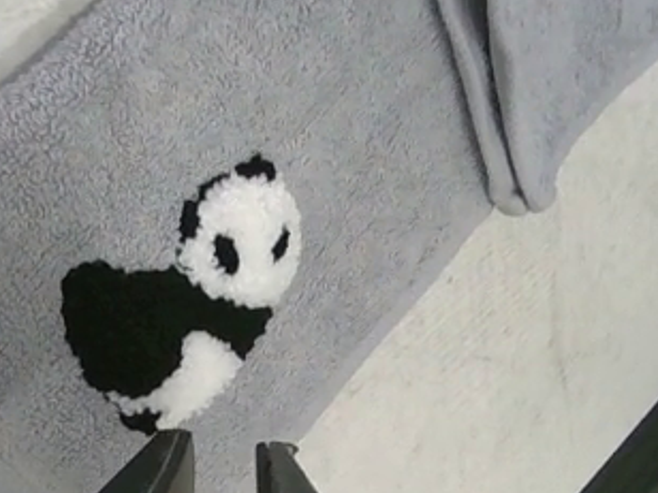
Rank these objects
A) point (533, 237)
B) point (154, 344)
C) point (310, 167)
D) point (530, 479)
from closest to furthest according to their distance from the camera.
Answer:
point (154, 344), point (310, 167), point (533, 237), point (530, 479)

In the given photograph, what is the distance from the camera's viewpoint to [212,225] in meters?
0.20

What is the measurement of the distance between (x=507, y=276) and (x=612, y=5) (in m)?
0.09

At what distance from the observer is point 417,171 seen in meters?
0.25

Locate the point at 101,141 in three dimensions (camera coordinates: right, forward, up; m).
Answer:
(-0.047, 0.174, 0.021)

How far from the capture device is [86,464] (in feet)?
0.62

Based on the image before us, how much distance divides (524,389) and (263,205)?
172 mm

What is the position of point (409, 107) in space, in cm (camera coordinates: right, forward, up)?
(2.2, 24.3, 3.8)

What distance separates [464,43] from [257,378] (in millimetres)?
107

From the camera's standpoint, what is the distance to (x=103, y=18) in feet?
0.55

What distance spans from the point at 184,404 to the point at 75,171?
65 millimetres

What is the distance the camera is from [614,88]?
30.5 cm

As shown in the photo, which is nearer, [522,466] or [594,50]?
[594,50]

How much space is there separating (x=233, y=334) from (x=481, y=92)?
10.2cm

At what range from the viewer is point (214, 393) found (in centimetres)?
21.1

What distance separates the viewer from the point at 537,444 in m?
0.36

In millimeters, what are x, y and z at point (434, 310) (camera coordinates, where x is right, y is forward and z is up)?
(34, 279, -21)

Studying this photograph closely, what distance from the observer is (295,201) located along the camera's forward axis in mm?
218

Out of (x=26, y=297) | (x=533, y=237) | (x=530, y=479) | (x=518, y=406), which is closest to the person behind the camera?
(x=26, y=297)

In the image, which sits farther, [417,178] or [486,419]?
[486,419]

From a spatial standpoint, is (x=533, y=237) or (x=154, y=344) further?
(x=533, y=237)

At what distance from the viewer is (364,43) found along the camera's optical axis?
0.734 feet

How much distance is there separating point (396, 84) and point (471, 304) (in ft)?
0.30
